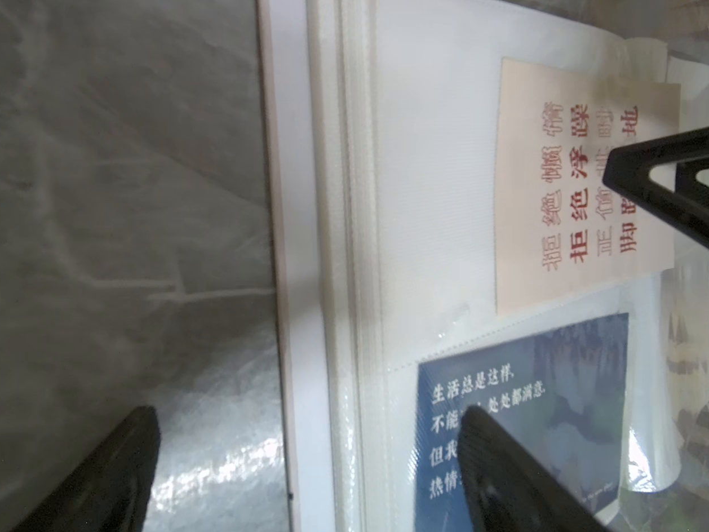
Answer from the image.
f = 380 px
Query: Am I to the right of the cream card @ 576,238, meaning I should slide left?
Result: no
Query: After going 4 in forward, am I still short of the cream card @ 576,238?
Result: no
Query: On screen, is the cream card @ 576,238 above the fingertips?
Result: yes
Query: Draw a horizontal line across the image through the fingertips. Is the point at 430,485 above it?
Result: no
